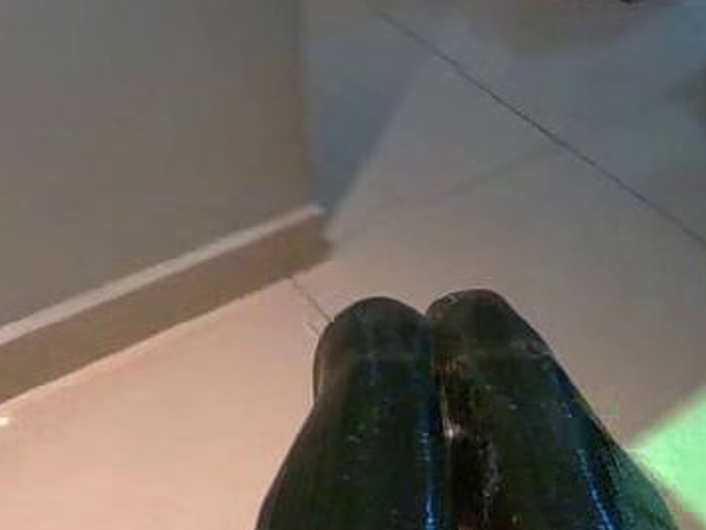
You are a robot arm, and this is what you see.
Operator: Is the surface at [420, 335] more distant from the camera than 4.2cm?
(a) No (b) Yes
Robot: b
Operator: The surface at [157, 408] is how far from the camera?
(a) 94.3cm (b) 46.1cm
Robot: a
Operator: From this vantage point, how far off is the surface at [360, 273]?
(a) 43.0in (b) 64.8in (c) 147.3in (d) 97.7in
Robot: a
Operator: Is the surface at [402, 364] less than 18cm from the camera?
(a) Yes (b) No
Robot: a
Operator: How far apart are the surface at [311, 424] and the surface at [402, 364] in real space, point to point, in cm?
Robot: 1.0cm
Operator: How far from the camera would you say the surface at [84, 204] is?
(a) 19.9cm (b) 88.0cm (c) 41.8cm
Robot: b
